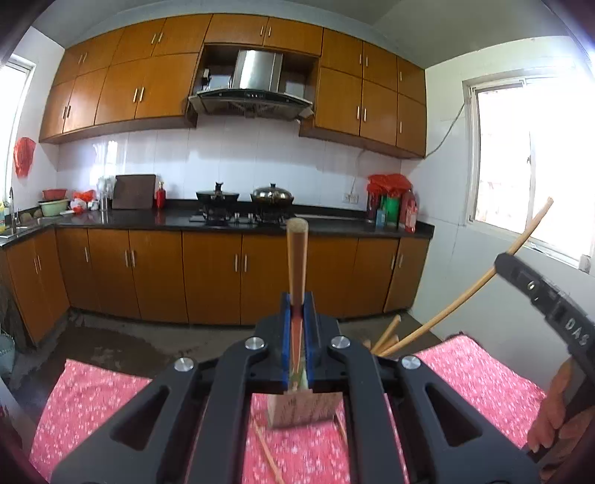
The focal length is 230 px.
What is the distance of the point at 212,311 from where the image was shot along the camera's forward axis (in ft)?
4.752

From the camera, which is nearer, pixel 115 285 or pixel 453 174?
pixel 115 285

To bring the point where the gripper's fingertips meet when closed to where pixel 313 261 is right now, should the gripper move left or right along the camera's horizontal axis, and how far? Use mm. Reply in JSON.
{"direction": "right", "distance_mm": 117}

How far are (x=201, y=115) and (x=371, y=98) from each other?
4.631 feet

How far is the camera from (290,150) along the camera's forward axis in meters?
1.851

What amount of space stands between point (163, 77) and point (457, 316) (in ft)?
9.378

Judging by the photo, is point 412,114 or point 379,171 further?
point 379,171

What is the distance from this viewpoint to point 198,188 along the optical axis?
1.736 metres

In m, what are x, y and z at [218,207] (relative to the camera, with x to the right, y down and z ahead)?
(-0.536, -0.242, 1.504)

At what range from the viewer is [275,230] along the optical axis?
140.6 centimetres

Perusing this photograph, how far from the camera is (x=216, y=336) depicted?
4.733 ft

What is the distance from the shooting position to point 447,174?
156.7 cm

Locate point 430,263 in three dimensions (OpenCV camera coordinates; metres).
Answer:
(1.176, 0.175, 1.760)

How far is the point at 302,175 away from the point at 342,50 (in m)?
1.183

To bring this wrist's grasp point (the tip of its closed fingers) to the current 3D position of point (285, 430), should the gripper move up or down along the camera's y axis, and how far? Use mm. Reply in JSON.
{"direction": "down", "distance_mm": 313}

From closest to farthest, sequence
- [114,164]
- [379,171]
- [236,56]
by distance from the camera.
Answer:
[236,56] → [114,164] → [379,171]

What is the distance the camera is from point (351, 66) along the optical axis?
4.606 feet

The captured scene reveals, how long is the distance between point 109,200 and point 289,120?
1.743 meters

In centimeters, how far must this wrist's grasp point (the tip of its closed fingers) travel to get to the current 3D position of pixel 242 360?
6.8

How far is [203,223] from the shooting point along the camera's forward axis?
4.435ft

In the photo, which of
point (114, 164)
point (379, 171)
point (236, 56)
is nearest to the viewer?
point (236, 56)

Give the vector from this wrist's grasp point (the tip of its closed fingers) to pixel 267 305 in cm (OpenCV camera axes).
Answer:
(-19.8, 39.7, 140.7)

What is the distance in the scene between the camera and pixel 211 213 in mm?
1516

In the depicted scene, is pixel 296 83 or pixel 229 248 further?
pixel 296 83

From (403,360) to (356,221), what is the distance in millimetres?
1985

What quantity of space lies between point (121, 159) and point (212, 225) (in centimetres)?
121.5

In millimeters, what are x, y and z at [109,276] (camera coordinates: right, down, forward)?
(-1291, 231, 1182)
